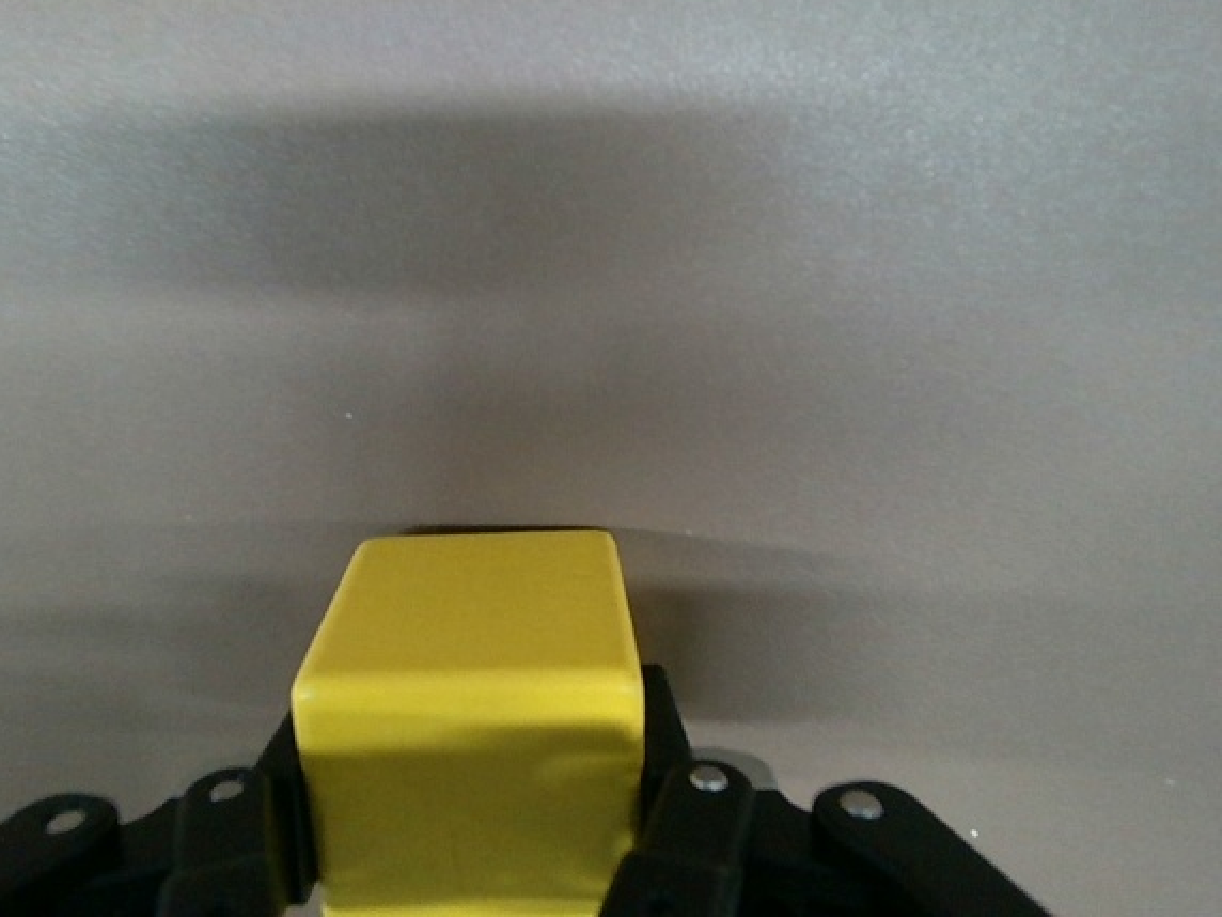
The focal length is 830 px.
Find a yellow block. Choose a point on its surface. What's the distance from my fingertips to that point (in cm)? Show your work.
Where the fingertips would meet: at (489, 708), depth ≈ 16.4 cm
Yellow block: at (468, 687), depth ≈ 11.7 cm
Ahead = object depth - fingertip depth = 11.7 - 16.4 = -4.7 cm
Right of the fingertips ≈ 0.0 cm
Down from the fingertips ≈ -2.0 cm
Total distance = √(ahead² + right² + down²) = √((-4.7)² + 0.0² + (-2.0)²) = 5.1 cm
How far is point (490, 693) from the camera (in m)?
0.117
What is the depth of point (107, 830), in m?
0.109
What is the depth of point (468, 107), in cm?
14.2
